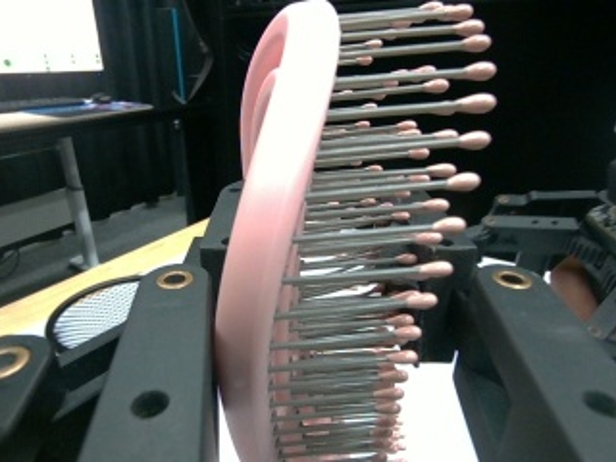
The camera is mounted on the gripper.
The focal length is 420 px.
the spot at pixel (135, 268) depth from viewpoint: 54.4 centimetres
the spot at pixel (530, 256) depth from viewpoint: 24.7 centimetres
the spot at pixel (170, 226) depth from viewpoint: 226.0 centimetres
